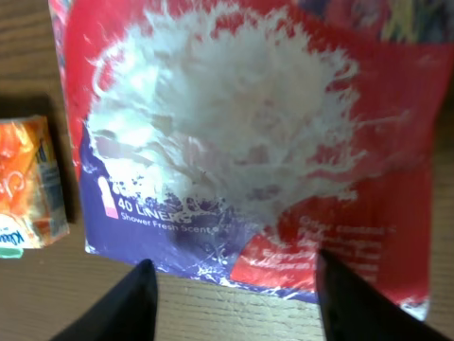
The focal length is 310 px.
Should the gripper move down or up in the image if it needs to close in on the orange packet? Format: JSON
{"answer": "up"}
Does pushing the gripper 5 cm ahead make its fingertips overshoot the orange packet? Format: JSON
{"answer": false}
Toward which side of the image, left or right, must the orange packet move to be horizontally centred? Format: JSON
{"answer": "right"}
